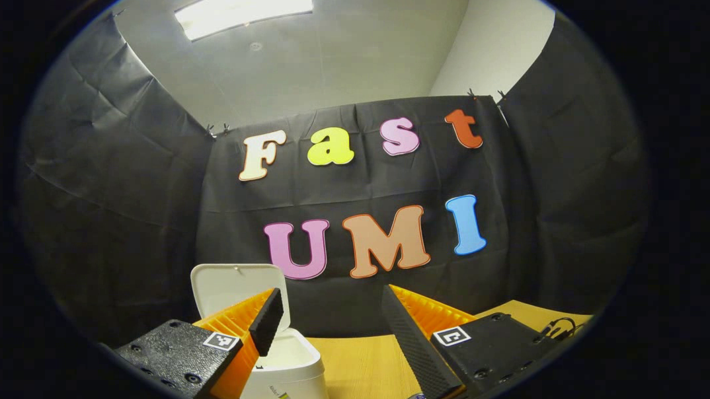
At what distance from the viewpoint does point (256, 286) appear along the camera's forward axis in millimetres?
353

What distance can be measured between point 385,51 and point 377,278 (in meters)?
2.109

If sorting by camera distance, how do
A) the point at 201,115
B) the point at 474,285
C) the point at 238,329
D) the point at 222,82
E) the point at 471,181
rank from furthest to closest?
the point at 201,115 → the point at 222,82 → the point at 471,181 → the point at 474,285 → the point at 238,329

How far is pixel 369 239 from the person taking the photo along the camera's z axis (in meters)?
0.836

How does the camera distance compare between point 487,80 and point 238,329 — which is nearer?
point 238,329

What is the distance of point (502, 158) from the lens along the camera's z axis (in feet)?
2.652

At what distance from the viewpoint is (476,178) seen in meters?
0.808

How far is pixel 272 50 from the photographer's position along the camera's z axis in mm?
1375

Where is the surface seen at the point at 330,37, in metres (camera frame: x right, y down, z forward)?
(-0.161, -1.652, 1.344)

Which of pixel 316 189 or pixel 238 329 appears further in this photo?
pixel 316 189

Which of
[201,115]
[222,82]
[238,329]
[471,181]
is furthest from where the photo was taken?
[201,115]

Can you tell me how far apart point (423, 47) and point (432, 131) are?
4.620 ft

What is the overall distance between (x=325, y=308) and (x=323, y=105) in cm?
232.5

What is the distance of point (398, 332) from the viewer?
104 millimetres

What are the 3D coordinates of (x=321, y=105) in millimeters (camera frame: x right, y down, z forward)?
(-373, -1265, 2222)

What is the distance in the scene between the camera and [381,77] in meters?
1.867

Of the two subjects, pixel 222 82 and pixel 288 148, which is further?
pixel 222 82

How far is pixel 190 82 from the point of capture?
1.419 metres

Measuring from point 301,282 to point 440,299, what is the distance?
58.4 cm

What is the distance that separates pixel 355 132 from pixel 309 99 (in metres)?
1.526

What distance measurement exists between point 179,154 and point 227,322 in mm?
1051

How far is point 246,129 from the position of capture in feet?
3.542

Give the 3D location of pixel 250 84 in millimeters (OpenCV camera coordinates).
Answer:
(-1097, -1399, 1721)
